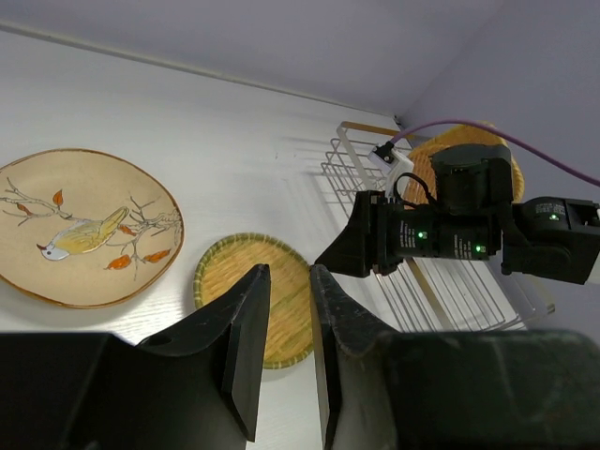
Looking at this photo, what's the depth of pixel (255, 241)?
49.1 cm
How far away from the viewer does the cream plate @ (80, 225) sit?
39.3 cm
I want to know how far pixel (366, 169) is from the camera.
79.2 cm
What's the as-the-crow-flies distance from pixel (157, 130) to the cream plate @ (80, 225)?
20.8 cm
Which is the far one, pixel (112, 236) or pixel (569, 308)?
pixel (569, 308)
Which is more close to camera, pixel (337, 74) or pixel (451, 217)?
pixel (451, 217)
